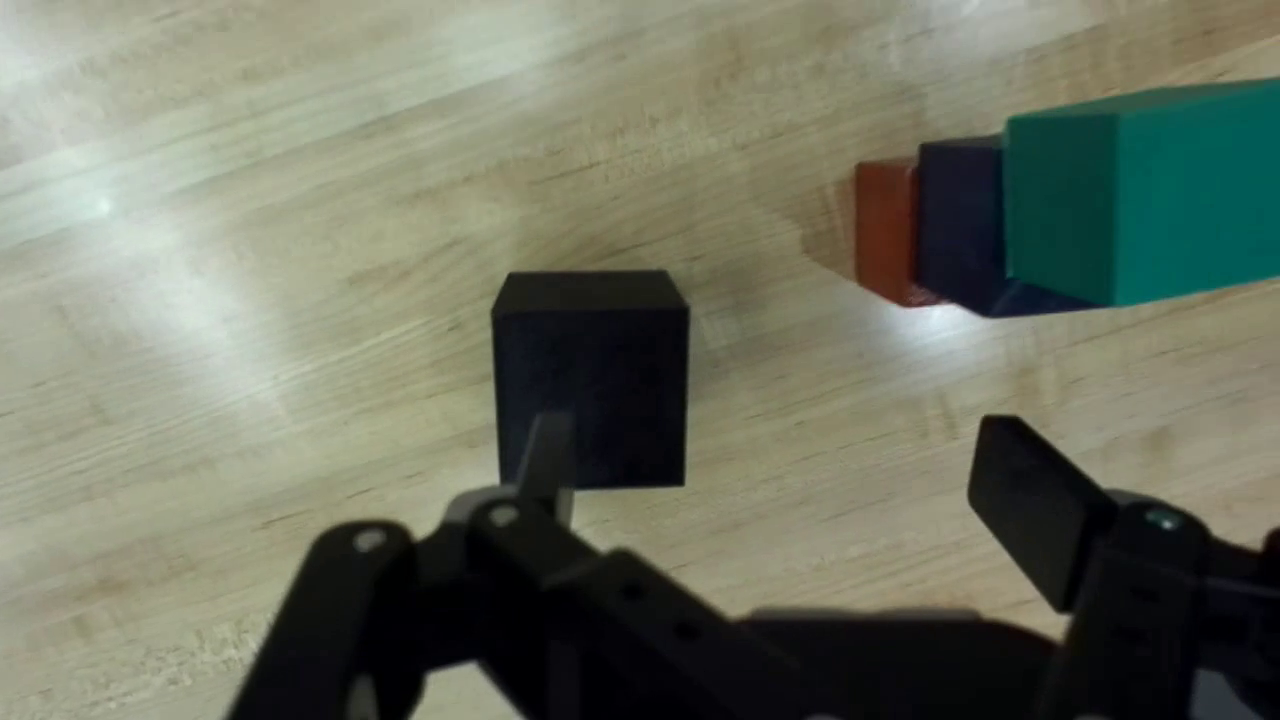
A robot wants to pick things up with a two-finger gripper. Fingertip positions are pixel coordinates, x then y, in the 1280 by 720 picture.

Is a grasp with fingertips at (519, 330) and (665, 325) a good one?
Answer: No

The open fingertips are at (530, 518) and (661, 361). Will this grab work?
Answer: No

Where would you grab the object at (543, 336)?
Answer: [[478, 377], [706, 373]]

